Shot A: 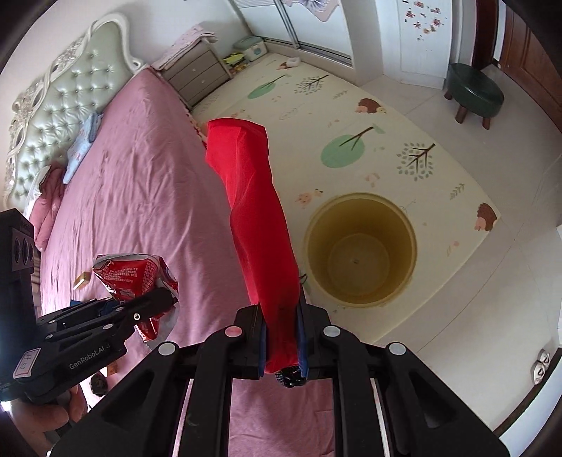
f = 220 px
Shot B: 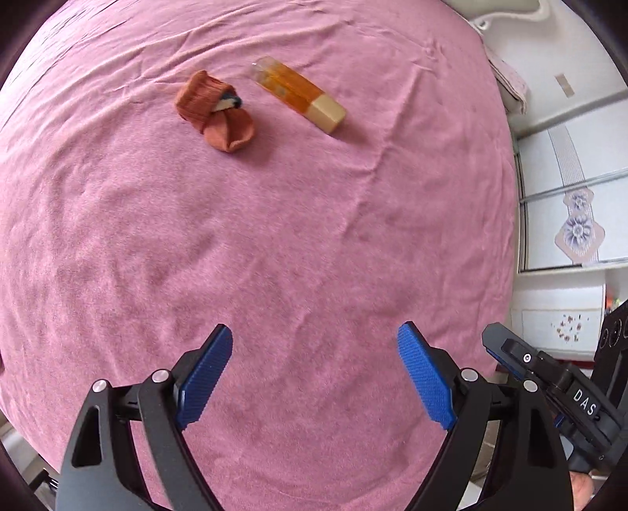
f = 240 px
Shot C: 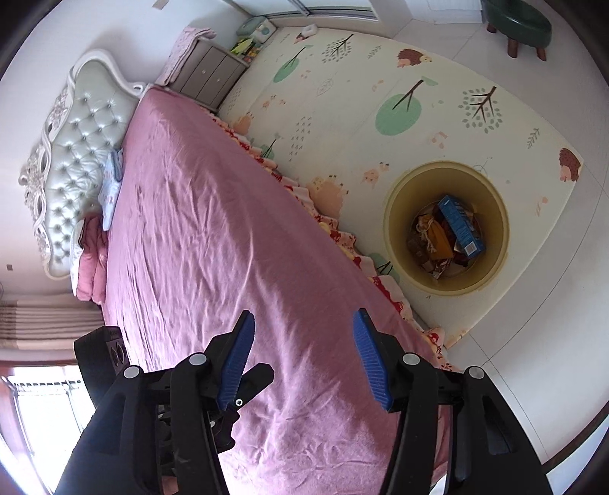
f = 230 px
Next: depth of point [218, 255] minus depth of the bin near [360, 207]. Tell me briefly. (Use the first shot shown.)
Looks like -0.213m.
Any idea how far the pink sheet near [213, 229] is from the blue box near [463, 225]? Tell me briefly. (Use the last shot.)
Close to 0.581m.
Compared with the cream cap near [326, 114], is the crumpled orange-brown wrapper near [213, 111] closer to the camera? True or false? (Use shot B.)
True
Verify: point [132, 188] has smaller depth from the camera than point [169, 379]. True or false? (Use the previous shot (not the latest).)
False
